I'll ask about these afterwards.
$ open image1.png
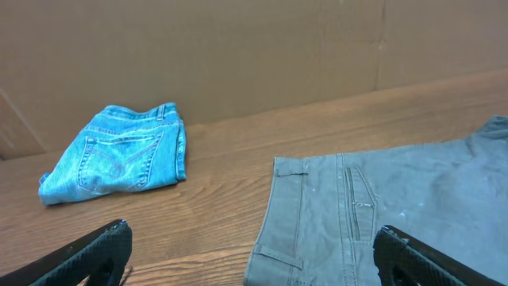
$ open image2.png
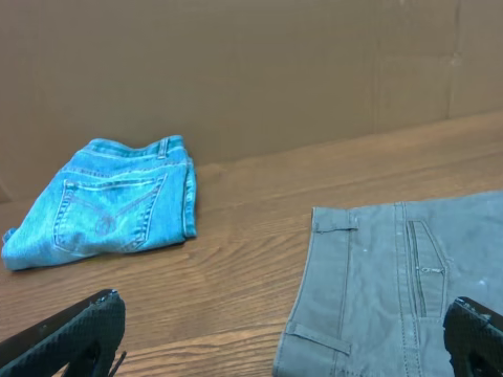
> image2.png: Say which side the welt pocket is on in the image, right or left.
right
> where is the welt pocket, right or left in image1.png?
right
